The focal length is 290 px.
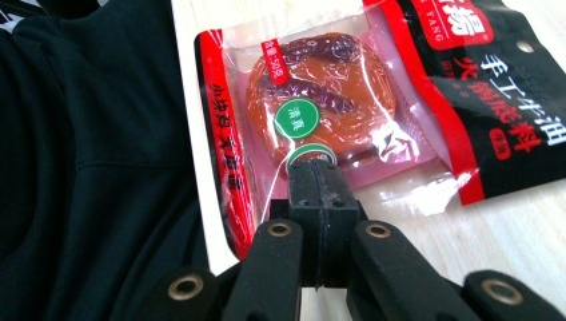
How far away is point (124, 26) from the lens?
24.7cm

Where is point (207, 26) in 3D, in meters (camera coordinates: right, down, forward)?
(-0.044, -0.079, 0.170)

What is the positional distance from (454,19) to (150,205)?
215 mm

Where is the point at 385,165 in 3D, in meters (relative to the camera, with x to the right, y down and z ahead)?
(0.043, 0.002, 0.121)

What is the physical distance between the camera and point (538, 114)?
0.375 ft

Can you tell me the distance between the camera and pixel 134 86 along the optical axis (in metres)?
0.230

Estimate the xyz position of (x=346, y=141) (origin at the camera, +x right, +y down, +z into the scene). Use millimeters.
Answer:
(28, -8, 125)

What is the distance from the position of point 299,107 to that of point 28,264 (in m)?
0.189

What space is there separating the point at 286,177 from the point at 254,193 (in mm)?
17

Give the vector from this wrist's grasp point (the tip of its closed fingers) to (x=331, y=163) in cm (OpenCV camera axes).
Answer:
(0.9, -0.5, -0.8)

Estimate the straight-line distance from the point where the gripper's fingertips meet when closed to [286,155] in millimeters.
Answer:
20

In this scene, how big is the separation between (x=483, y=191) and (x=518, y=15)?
3.53 inches

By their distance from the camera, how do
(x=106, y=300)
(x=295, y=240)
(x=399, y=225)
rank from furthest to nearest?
(x=106, y=300)
(x=399, y=225)
(x=295, y=240)

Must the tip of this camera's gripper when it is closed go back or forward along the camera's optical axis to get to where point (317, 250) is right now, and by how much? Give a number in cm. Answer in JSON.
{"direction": "back", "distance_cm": 3.5}

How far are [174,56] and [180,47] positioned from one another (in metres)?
0.080

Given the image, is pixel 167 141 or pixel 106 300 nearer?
pixel 106 300

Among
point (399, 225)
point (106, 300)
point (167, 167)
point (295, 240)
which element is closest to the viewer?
point (295, 240)

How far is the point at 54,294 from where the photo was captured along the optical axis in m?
0.175

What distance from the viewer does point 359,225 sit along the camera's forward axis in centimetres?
7.2

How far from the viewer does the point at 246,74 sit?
0.150 meters

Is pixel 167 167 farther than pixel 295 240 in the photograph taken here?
Yes

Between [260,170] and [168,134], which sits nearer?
[260,170]

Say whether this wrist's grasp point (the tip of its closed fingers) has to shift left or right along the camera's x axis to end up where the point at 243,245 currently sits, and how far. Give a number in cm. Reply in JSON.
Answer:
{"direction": "left", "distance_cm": 2.4}

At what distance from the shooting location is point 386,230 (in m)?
0.070

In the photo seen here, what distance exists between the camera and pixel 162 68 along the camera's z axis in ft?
0.768

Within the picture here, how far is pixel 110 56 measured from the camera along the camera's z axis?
0.785ft
